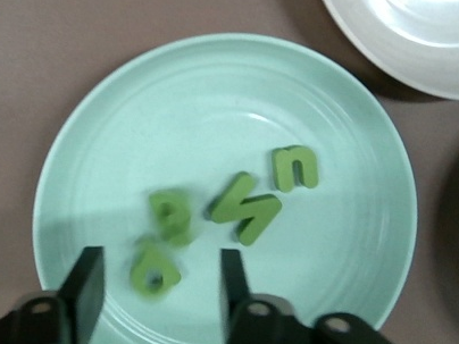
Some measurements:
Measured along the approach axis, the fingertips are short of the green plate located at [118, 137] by 7.1 cm.
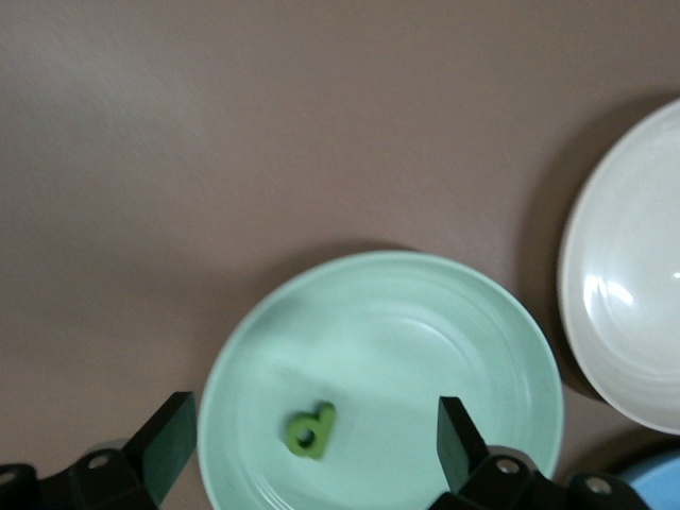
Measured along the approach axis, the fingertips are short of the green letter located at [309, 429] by 6.6 cm.
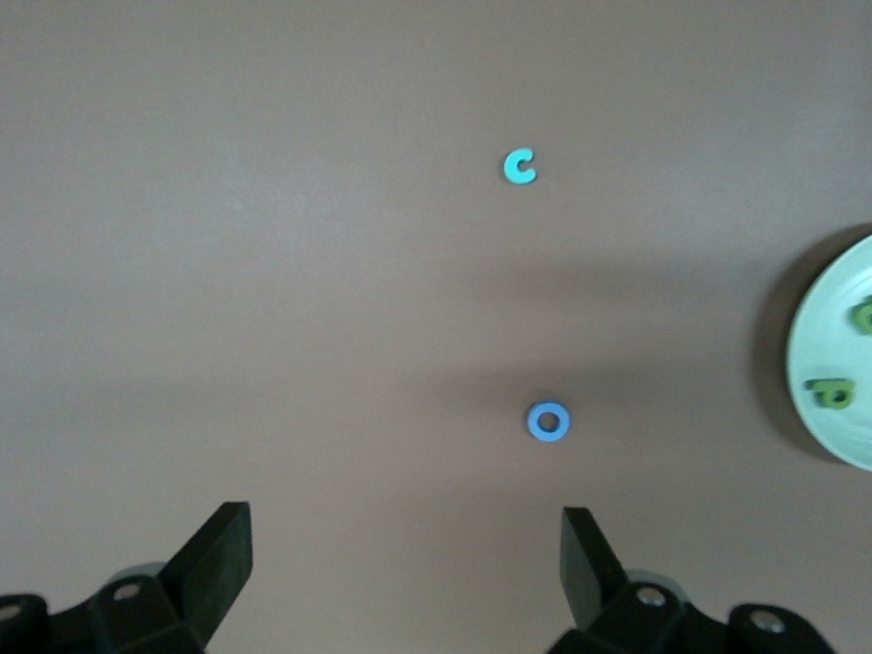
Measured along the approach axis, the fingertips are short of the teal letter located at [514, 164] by 24.5 cm.
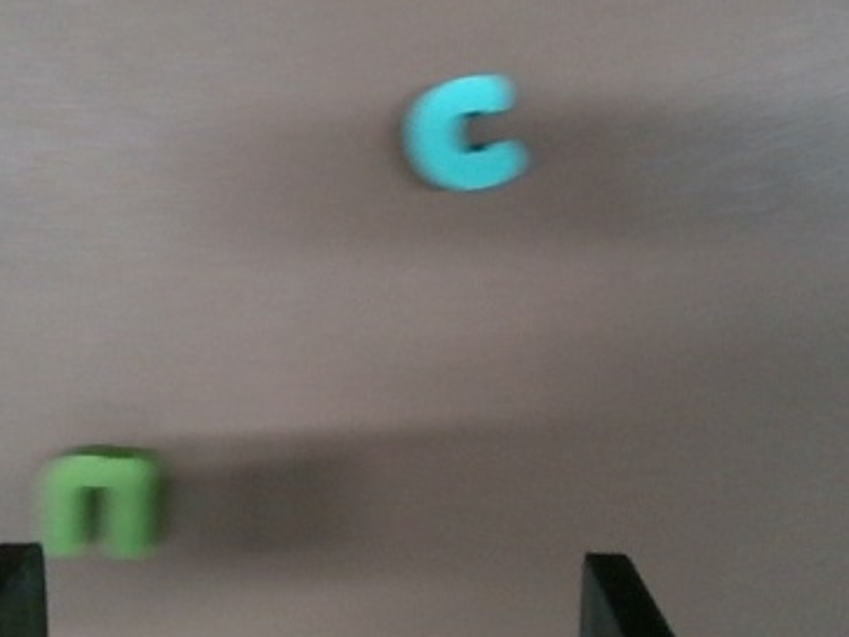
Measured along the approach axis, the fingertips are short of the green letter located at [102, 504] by 4.9 cm.
